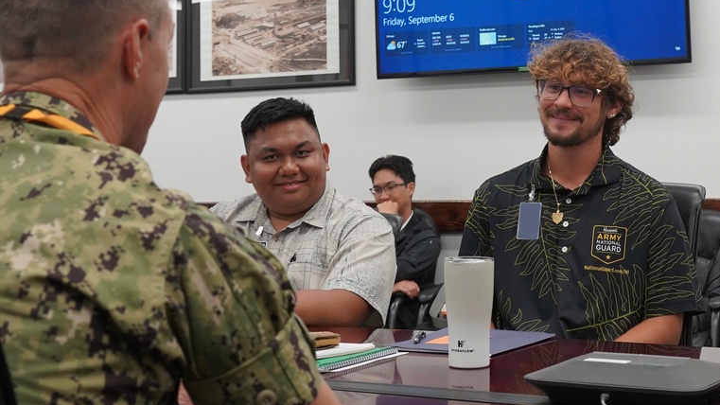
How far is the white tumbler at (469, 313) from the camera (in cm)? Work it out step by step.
Opposite edges: (469, 257), (469, 369)
True size ~ 20.5 cm
Size in pixels = 369 - 257 = 112 px
Focal length ~ 1170 px
Depth = focal length * true size / size in pixels = 1170 * 20.5 / 112 = 214.2 cm
